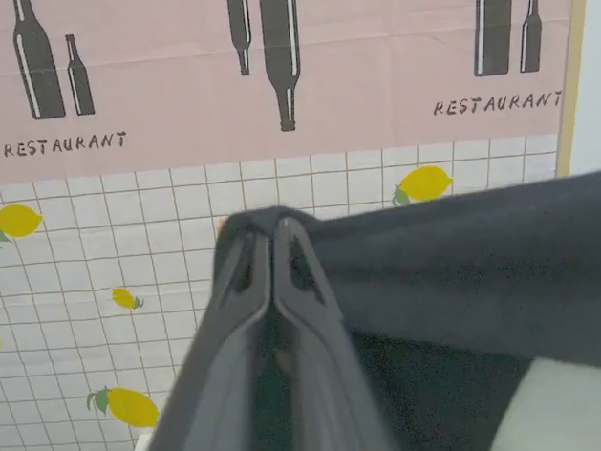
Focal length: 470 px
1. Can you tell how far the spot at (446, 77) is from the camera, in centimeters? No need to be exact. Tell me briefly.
The spot at (446, 77) is at a depth of 61cm.
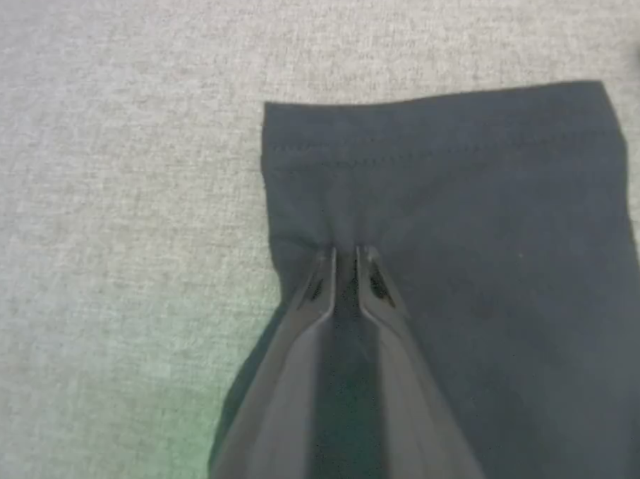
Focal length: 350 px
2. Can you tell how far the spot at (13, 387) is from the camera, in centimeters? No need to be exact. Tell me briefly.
The spot at (13, 387) is at a depth of 11cm.
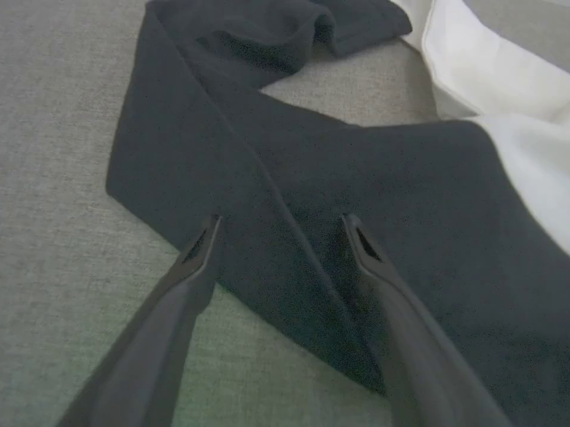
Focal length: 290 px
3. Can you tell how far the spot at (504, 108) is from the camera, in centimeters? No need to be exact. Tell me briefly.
The spot at (504, 108) is at a depth of 16cm.
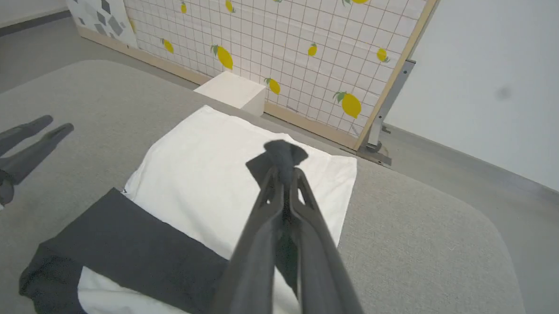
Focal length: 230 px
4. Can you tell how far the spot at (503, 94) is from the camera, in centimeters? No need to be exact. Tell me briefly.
The spot at (503, 94) is at a depth of 76cm.
